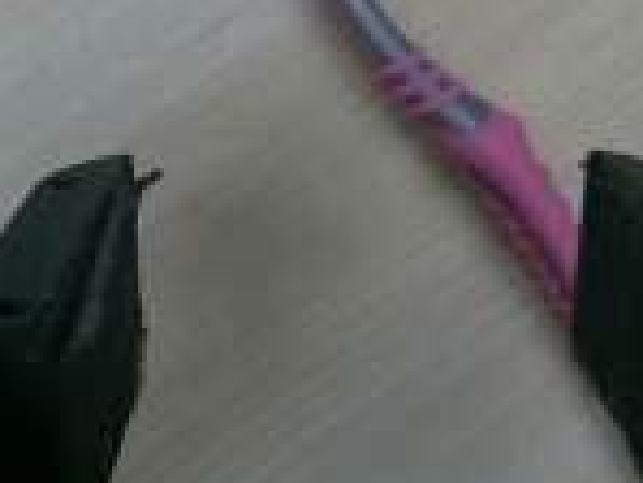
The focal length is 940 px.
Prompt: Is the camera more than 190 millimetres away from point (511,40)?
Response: no

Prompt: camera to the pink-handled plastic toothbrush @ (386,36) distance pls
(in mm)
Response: approximately 127 millimetres

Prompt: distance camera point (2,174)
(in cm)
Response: approximately 13.0 centimetres

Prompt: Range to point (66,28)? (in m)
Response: approximately 0.129 metres

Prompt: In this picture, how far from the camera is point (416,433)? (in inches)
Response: approximately 5.6 inches

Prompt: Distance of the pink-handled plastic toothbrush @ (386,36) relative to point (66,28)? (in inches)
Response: approximately 1.8 inches

